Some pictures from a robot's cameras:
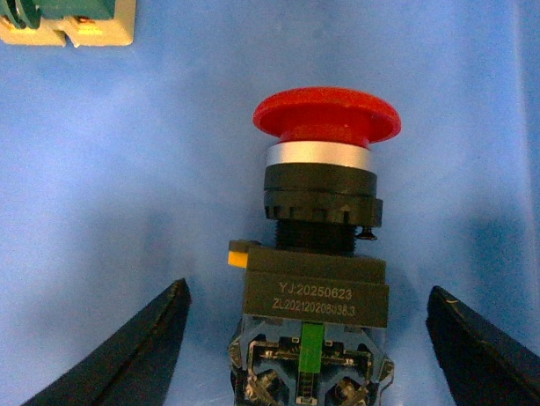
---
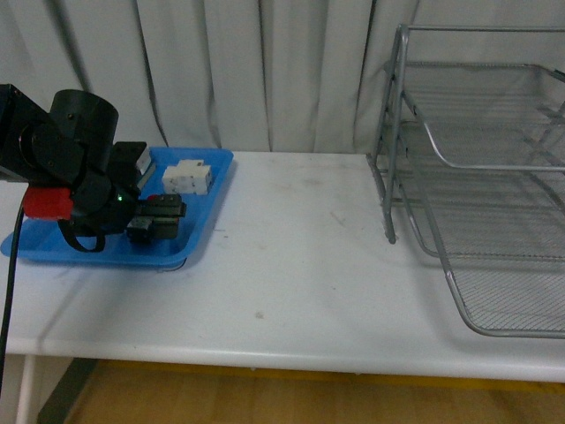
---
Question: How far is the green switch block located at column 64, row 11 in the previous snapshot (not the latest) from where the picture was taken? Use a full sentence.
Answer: The range from the camera to the green switch block located at column 64, row 11 in the previous snapshot (not the latest) is 10.0cm.

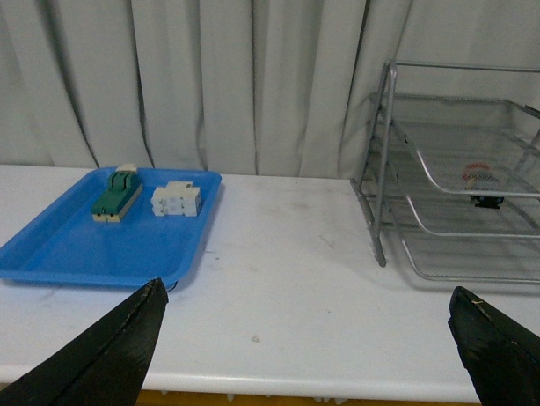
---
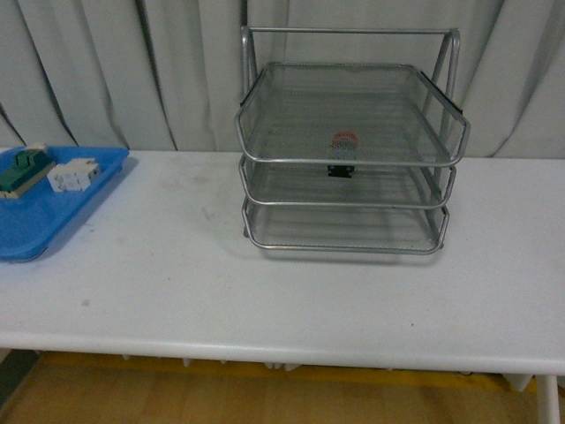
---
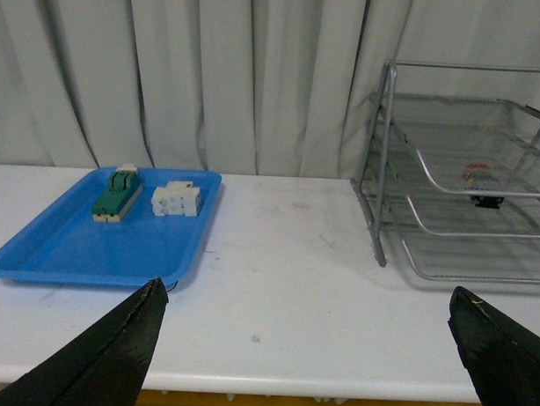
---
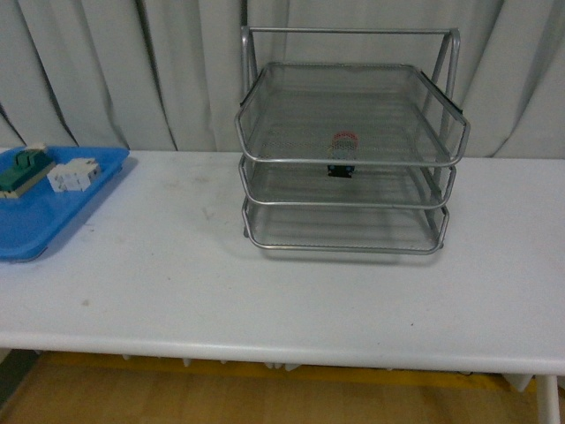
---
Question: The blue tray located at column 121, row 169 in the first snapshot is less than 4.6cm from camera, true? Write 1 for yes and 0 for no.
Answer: 0

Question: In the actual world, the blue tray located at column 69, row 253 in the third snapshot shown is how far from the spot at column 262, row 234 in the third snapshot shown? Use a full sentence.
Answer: Taking depth into account, the blue tray located at column 69, row 253 in the third snapshot shown and the spot at column 262, row 234 in the third snapshot shown are 29.1cm apart.

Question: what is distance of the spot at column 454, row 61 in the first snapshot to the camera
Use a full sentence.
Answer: The camera is separated from the spot at column 454, row 61 in the first snapshot by 11.8cm.

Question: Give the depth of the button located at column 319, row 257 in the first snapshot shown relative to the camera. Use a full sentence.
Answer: Seen from the camera, the button located at column 319, row 257 in the first snapshot shown lies at a depth of 7.8cm.

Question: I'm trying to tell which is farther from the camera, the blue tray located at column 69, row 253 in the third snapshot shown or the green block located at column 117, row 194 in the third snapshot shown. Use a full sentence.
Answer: Comparing the blue tray located at column 69, row 253 in the third snapshot shown with the green block located at column 117, row 194 in the third snapshot shown, the object at greater depth is the green block.

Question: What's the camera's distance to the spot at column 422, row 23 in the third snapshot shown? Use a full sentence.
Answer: The spot at column 422, row 23 in the third snapshot shown lies at roughly 57.8cm from the camera.

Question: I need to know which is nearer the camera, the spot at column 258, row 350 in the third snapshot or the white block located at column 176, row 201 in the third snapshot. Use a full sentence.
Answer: Comparing how far the spot at column 258, row 350 in the third snapshot and the white block located at column 176, row 201 in the third snapshot are from the camera, the nearer is the spot at column 258, row 350 in the third snapshot.

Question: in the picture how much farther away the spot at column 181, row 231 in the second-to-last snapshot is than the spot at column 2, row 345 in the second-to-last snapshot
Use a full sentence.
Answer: With the spot at column 2, row 345 in the second-to-last snapshot set to zero depth, the spot at column 181, row 231 in the second-to-last snapshot sits at 18.9cm.

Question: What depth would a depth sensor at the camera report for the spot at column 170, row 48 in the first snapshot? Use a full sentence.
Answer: The spot at column 170, row 48 in the first snapshot has a depth from the camera of 12.0cm.

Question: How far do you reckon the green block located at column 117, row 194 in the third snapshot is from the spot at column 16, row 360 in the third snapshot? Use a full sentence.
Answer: distance from the green block located at column 117, row 194 in the third snapshot to the spot at column 16, row 360 in the third snapshot is roughly 30.2cm

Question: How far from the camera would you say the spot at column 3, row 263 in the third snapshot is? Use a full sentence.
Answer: The distance between the camera and the spot at column 3, row 263 in the third snapshot comes out to 45.1cm.

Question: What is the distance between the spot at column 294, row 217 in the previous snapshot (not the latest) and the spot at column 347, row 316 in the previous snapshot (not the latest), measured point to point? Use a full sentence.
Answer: A string stretched from the spot at column 294, row 217 in the previous snapshot (not the latest) to the spot at column 347, row 316 in the previous snapshot (not the latest) would measure 23.0cm.

